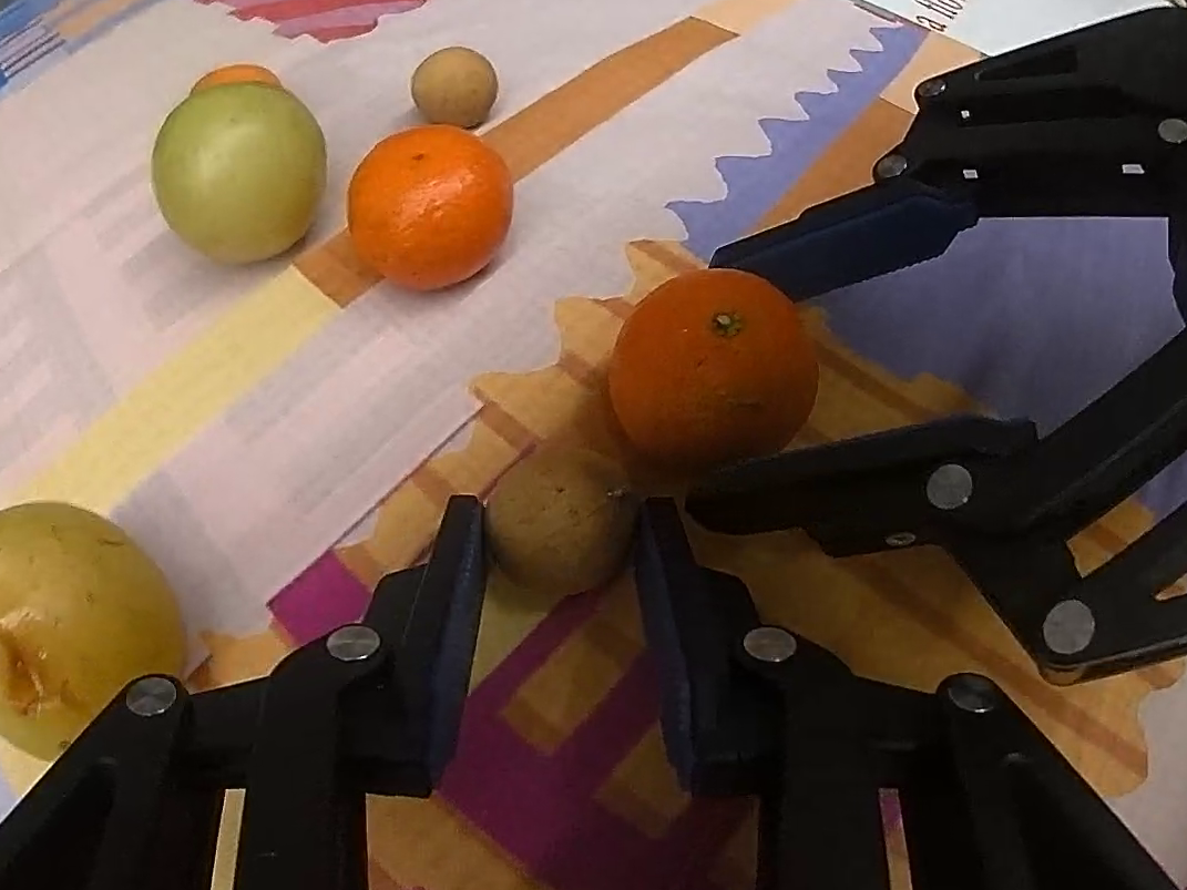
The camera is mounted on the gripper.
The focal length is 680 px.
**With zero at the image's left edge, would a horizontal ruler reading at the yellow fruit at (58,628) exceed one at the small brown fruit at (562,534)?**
no

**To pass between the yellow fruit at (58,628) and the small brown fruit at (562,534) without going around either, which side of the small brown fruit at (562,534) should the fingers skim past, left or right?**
left

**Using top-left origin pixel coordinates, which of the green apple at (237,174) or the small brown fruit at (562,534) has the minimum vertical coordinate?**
the green apple

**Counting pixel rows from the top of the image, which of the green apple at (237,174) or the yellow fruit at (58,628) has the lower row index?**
the green apple

